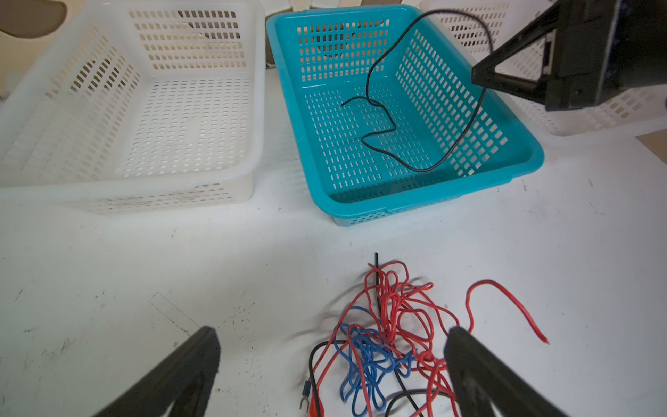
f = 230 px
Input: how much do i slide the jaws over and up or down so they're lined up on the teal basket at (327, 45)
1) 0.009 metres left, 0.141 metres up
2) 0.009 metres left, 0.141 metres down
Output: 1
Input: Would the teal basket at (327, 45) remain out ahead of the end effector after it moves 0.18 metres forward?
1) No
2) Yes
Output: 2
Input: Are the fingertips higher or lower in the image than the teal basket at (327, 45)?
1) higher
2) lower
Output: 2
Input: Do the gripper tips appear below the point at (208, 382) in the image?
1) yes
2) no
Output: 2
